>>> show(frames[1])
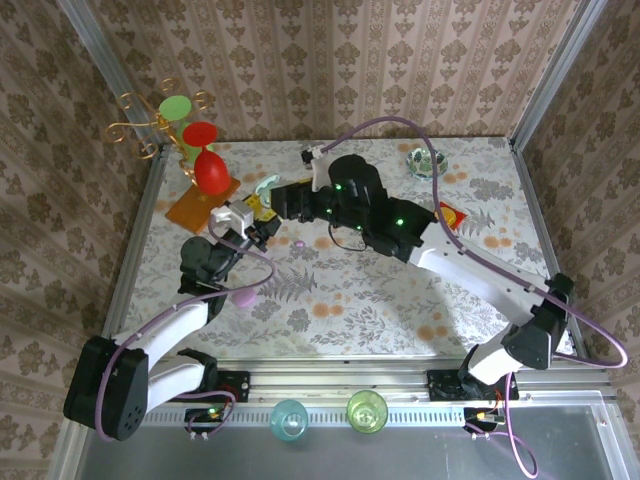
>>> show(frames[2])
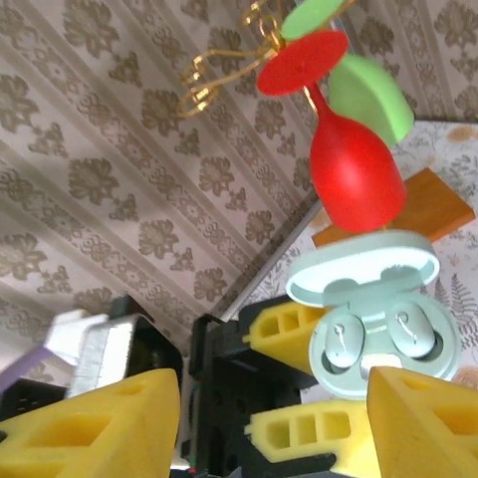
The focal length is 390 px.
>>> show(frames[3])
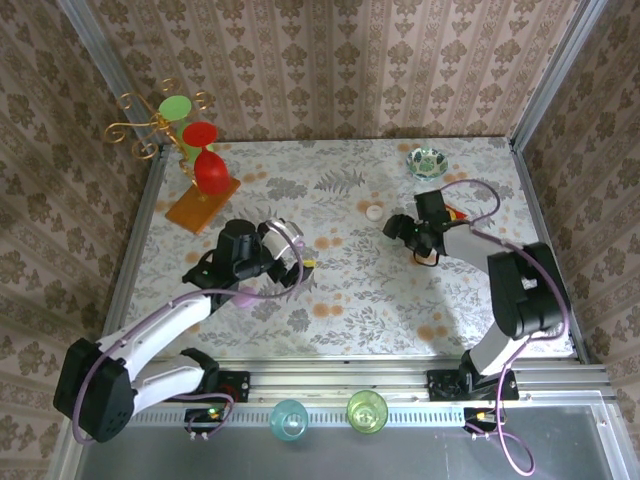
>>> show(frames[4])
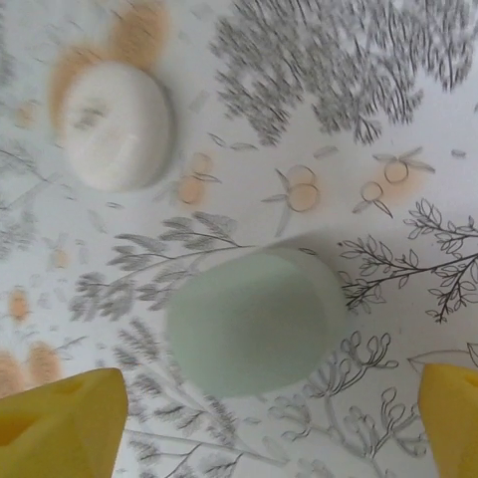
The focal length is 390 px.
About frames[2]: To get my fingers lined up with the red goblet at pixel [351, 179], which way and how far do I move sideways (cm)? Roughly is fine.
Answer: 7 cm right
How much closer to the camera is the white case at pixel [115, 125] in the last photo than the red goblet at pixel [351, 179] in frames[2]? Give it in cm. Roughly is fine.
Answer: 20 cm
